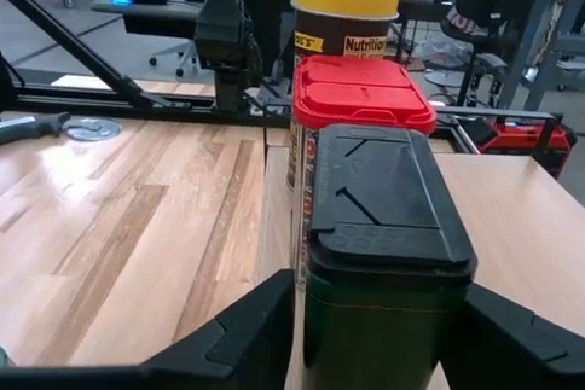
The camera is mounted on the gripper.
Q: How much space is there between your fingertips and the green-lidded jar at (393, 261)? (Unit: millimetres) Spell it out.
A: Thirty-nine millimetres
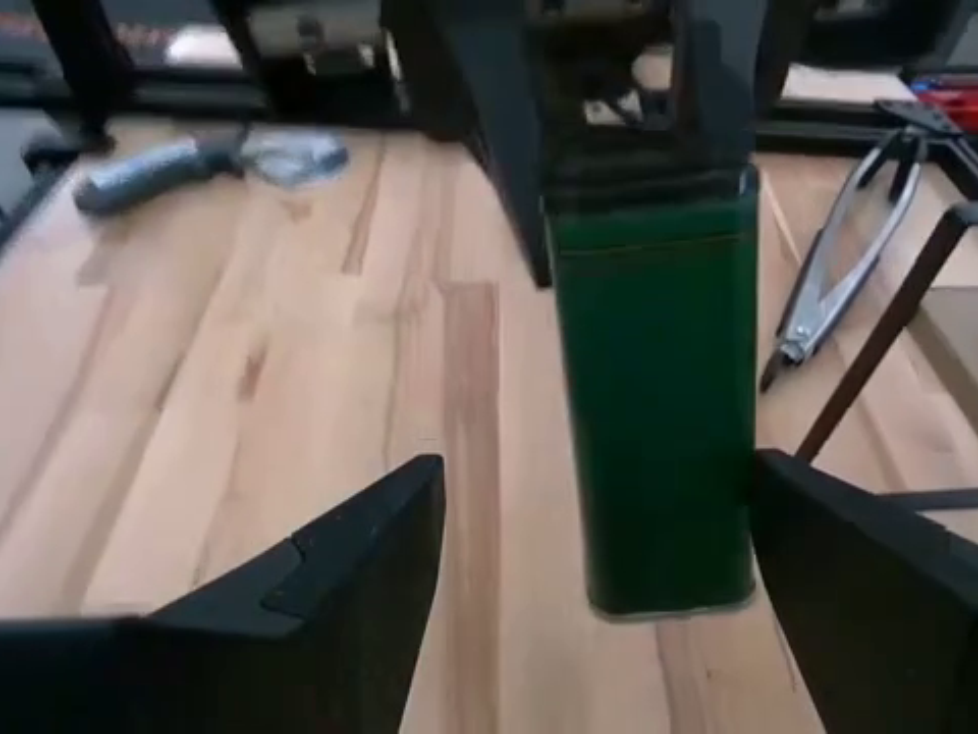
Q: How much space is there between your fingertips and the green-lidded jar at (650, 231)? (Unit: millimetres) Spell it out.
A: Forty-one millimetres
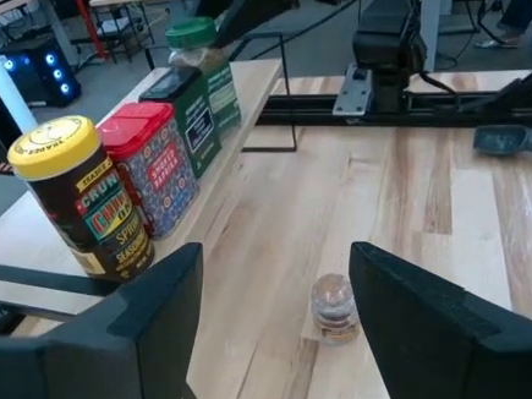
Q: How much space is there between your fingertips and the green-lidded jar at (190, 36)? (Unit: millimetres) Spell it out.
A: Two hundred seventy-seven millimetres
